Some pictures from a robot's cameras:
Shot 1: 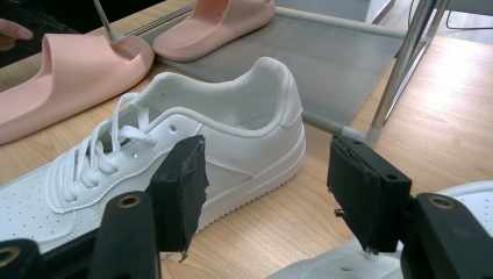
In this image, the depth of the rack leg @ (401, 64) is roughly 0.194 m.
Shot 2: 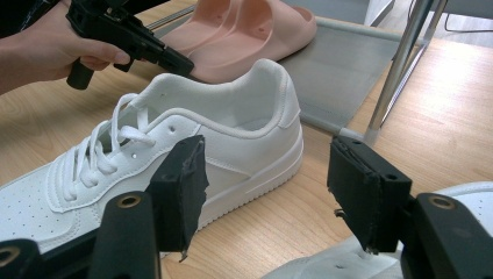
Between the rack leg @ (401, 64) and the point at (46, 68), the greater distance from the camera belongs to the point at (46, 68).
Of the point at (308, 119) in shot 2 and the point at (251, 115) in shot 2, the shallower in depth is the point at (251, 115) in shot 2.
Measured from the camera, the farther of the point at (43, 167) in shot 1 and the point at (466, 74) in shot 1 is the point at (466, 74) in shot 1.
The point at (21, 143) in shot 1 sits 0.310 m from the camera.
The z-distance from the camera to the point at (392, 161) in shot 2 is 0.251 m.
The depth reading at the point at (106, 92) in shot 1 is 0.346 m.
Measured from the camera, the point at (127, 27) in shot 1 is 0.538 m away.
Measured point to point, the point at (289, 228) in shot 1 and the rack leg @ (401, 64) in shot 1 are 0.157 m apart.
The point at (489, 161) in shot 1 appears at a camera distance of 0.239 m.
